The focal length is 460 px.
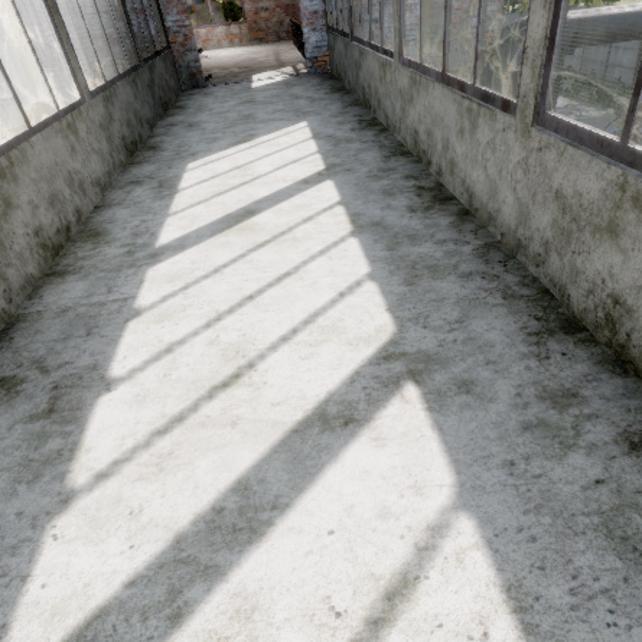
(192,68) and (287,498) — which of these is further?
(192,68)

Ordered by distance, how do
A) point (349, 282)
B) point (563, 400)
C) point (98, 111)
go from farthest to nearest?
1. point (98, 111)
2. point (349, 282)
3. point (563, 400)

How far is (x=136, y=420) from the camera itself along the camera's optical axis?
2.24 metres

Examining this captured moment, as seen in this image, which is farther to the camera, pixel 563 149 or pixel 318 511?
pixel 563 149

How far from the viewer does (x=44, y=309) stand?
3.27 m

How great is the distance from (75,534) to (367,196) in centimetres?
355

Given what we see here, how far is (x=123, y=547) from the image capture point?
66.1 inches

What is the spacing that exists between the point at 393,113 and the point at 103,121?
3.45 m

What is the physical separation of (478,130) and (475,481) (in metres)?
2.74

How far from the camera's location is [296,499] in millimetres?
1753

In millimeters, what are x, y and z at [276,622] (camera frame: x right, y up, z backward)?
(-139, -952, -1389)

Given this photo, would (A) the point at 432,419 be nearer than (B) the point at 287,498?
No

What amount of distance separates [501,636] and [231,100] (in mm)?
9954

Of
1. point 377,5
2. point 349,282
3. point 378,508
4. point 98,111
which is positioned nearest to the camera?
point 378,508

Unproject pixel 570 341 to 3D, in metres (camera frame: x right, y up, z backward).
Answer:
(1.30, -0.11, -2.34)

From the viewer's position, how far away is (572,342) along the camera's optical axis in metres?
2.33

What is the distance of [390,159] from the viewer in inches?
207

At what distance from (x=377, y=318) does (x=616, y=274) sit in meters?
1.23

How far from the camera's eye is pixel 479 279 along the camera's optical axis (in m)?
2.95

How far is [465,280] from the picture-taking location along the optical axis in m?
2.95

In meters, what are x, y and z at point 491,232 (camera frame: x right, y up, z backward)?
(1.29, 0.65, -3.47)

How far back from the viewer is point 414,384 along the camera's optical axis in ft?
7.25

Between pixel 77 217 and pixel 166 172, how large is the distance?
1.52 meters
